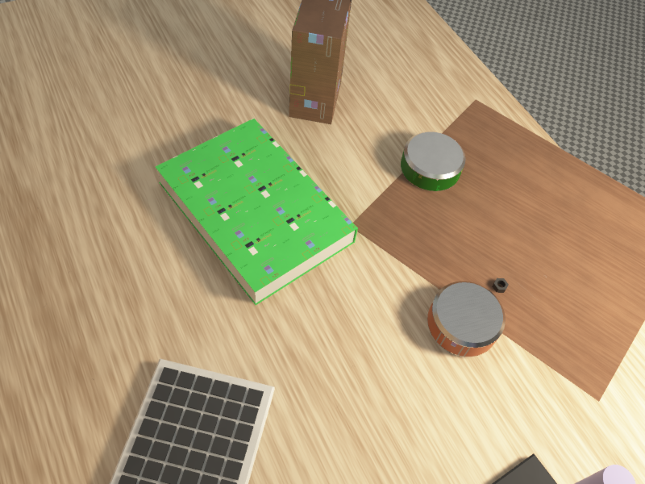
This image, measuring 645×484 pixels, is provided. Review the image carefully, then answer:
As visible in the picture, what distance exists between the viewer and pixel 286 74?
3.083ft

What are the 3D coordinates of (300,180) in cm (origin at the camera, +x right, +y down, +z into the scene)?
(-2.9, -8.0, 78.5)

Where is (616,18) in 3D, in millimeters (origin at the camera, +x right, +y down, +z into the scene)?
(1255, -952, 2587)

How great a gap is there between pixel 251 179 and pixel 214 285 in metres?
0.147

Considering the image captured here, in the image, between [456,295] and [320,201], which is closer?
[456,295]

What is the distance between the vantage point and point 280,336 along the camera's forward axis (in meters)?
0.700

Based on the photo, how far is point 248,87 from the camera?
3.013 feet

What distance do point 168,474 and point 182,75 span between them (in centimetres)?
58.6

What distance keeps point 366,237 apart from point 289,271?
4.90 inches

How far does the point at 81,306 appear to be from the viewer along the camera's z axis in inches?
27.66

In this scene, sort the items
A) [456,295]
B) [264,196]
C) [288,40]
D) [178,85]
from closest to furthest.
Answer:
[456,295] < [264,196] < [178,85] < [288,40]

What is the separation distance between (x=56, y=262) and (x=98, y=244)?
0.174ft

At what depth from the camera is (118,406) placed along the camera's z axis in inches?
25.34

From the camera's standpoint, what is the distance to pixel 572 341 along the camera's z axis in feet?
2.375

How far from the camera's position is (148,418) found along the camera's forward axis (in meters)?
0.625

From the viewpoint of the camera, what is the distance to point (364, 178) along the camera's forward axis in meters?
0.838

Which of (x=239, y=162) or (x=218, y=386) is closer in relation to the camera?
(x=218, y=386)
